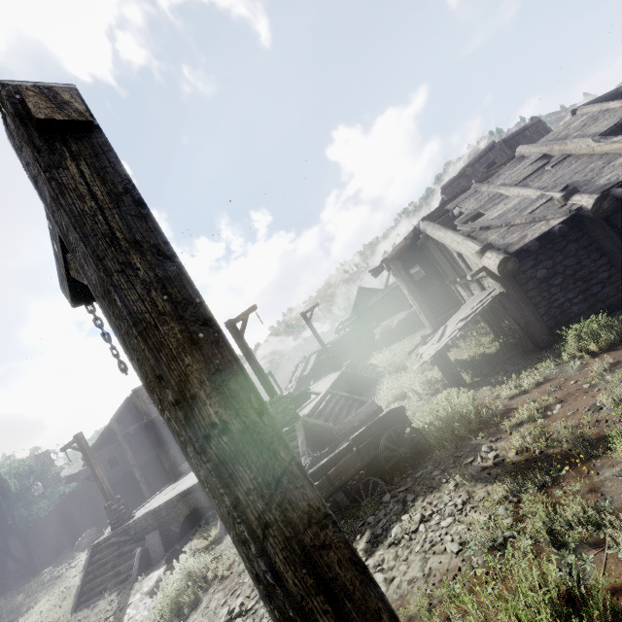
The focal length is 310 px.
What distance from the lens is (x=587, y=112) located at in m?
11.9

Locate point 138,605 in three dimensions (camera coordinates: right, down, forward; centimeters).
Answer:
(-499, 853, 899)

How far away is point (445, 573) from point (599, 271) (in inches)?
344

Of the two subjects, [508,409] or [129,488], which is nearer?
[508,409]

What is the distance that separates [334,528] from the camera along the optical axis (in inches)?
43.1

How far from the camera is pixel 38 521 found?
3231 centimetres

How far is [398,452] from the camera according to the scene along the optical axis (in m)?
7.12

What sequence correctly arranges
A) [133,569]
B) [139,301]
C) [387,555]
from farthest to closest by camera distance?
1. [133,569]
2. [387,555]
3. [139,301]

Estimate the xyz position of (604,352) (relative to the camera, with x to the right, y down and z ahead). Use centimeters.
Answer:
(620, 87, 658)

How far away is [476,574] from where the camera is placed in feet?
12.3

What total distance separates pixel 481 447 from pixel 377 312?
125ft

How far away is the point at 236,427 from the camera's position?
3.53 ft

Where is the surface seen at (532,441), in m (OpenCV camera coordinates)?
(3.74, 2.21, 5.27)

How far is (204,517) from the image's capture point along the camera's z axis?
1352cm

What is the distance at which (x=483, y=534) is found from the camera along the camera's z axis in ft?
13.7

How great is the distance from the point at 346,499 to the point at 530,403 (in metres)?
4.38

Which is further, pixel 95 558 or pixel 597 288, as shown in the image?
pixel 95 558

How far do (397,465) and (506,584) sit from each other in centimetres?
377

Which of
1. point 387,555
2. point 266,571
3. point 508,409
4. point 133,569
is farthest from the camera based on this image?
point 133,569

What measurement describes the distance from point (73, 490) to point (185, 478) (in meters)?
23.4

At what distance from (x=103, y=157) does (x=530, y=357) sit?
9.77 meters

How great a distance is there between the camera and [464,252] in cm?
1038

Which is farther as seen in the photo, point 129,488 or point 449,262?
point 129,488
